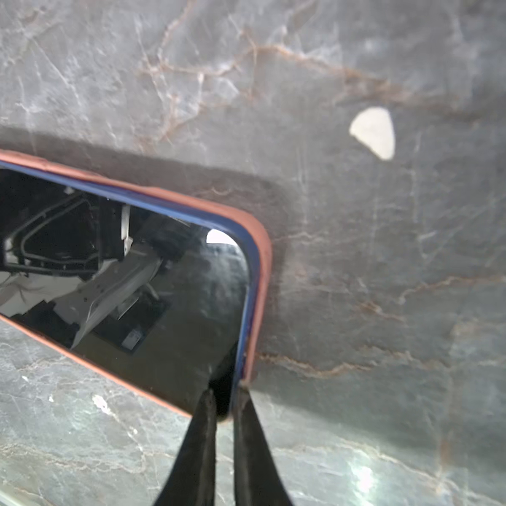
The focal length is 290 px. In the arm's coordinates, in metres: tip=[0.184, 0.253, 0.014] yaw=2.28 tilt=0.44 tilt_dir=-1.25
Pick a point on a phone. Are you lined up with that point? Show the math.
Phone: pixel (127, 273)
Where the gripper would land: (225, 397)
Gap right in the image: about -0.036 m
Gap up in the image: about 0.038 m
Image right, in the arm's axes = (cos(yaw), sin(yaw)) = (cos(2.28), sin(2.28)) = (-0.651, 0.759)
Image up, in the arm's axes = (-sin(yaw), cos(yaw)) = (-0.759, -0.651)
Move = gap right * image right + gap up * image up = -0.036 * (-0.651, 0.759) + 0.038 * (-0.759, -0.651) = (-0.005, -0.052) m
Goal = tip + move = (0.184, 0.253) + (-0.005, -0.052) = (0.179, 0.201) m
Length of the move = sqrt((-0.005)^2 + (-0.052)^2) = 0.052 m
Lined up (within 0.02 m)? 0.052 >= 0.02, so no
